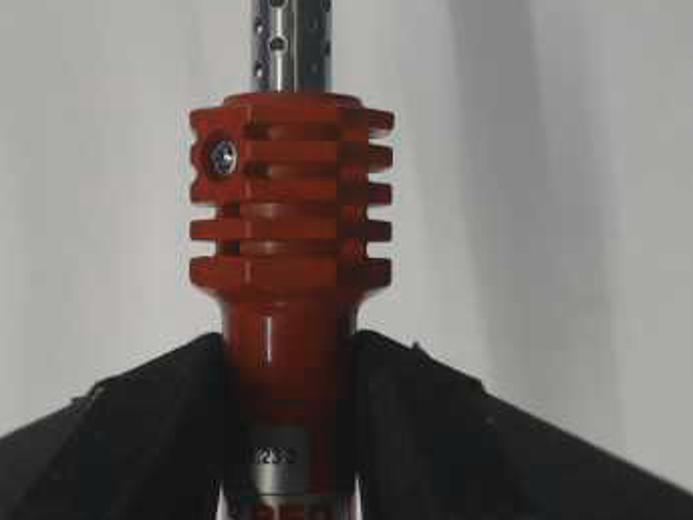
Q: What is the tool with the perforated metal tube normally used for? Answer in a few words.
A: Melting solder to join parts
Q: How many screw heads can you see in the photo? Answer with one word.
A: One
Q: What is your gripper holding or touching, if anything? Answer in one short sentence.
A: The gripper is holding a red-orange handle with a ribbed collar.
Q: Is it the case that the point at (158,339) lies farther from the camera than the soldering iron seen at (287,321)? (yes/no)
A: Yes.
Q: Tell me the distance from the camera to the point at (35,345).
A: 228 millimeters.
